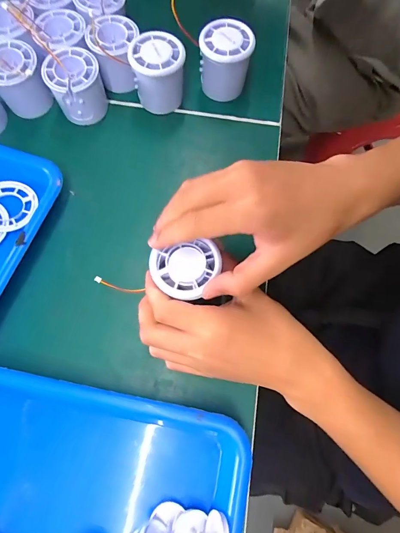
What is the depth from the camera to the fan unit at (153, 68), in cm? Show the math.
Edge pixels: (157, 30), (157, 115)
Physical span parallel to the image plane ≈ 9.2 cm
Span in the image = 115 - 30 = 85 px
Focal length ≈ 330 px
Depth = focal length * physical span / span in the image = 330 * 9.2 / 85 = 35.7 cm
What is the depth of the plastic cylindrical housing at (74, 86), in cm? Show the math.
Edge pixels: (66, 47), (87, 125)
Physical span parallel to the image plane ≈ 8.6 cm
Span in the image = sqrt((87 - 66)^2 + (125 - 47)^2) = 81 px
Depth = focal length * physical span / span in the image = 330 * 8.6 / 81 = 35.0 cm
